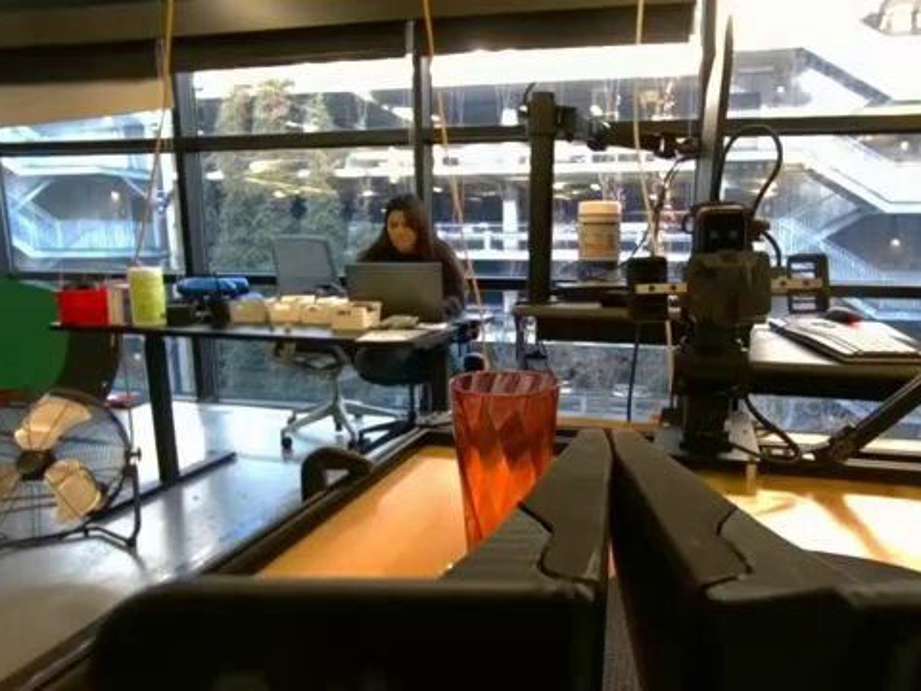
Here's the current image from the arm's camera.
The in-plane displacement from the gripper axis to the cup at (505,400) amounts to 44 mm to the left and 146 mm down.
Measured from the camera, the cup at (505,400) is 485 mm away.
